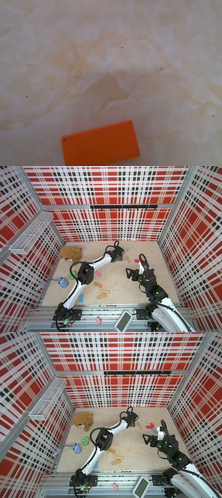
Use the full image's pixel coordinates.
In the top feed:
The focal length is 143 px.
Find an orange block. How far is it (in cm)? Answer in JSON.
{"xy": [100, 146], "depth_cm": 11.7}
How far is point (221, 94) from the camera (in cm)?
14.2
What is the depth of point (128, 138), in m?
0.119
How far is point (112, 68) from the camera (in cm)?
14.5
